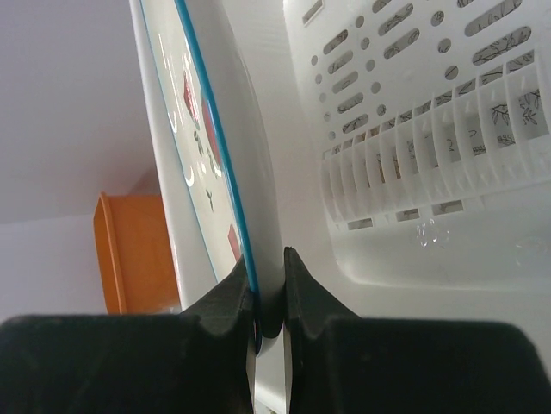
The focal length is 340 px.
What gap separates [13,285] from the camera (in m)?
0.866

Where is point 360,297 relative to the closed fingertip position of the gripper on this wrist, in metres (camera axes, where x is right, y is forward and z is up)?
(0.083, 0.179, -0.065)

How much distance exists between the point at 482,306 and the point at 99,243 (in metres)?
0.950

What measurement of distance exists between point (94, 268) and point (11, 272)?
19.1cm

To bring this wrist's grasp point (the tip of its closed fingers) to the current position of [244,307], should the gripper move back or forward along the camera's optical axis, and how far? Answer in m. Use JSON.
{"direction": "back", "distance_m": 0.065}

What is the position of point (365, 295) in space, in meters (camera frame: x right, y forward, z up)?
(0.086, 0.324, -0.081)

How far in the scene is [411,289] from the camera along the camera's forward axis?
278 millimetres

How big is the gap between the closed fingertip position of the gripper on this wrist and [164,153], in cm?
14.8

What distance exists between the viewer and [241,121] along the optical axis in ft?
0.292

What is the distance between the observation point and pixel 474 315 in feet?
0.768

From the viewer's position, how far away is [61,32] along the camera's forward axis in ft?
1.178

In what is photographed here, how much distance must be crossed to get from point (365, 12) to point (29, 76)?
395mm

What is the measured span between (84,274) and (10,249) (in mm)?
189

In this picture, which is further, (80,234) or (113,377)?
(80,234)

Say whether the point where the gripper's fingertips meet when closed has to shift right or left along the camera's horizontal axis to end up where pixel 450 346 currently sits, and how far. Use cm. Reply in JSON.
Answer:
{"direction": "right", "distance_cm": 1.8}

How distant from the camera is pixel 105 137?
590 mm

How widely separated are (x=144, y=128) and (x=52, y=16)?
0.877ft

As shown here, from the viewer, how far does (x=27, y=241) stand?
35.69 inches

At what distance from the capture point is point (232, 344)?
5.6 cm

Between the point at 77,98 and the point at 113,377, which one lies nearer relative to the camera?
the point at 113,377

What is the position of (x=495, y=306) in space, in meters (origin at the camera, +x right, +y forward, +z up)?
(0.145, 0.221, -0.063)

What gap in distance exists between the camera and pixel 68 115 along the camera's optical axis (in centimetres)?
49.9

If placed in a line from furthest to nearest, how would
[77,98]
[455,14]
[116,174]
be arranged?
[116,174] > [77,98] > [455,14]

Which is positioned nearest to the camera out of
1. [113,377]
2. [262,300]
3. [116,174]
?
[113,377]

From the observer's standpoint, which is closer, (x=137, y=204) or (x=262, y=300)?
(x=262, y=300)

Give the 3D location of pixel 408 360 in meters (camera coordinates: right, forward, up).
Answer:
(0.013, 0.032, -0.014)

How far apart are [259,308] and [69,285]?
1016 mm
